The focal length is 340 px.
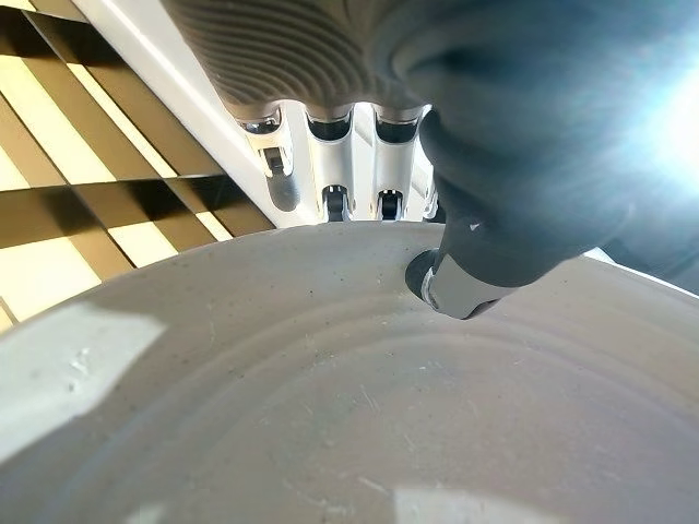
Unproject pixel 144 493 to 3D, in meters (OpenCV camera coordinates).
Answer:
(-0.041, 0.042, 0.067)

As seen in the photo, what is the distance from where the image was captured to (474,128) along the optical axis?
44 millimetres

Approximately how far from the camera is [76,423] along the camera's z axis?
64 millimetres

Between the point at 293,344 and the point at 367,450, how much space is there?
33 millimetres

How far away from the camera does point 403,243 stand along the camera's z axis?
0.09 m

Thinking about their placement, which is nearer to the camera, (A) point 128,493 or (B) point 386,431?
(A) point 128,493

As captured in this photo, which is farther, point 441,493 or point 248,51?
point 441,493

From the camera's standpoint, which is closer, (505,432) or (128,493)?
(128,493)

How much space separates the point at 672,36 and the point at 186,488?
3.93 inches

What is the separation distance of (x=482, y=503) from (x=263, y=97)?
0.11 m

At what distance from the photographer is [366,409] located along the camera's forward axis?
0.303 feet

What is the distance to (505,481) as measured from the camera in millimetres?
90

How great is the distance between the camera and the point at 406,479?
85 mm

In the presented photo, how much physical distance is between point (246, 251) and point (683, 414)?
0.14 m

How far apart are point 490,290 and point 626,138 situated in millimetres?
32

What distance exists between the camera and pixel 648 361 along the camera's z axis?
0.331 feet

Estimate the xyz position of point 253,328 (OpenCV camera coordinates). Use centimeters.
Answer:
(-2.6, 1.2, 8.7)

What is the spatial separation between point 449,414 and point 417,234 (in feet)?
0.17

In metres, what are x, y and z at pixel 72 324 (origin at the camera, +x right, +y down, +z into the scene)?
(-0.054, 0.008, 0.066)

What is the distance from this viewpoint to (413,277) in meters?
0.10

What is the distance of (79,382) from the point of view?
65mm
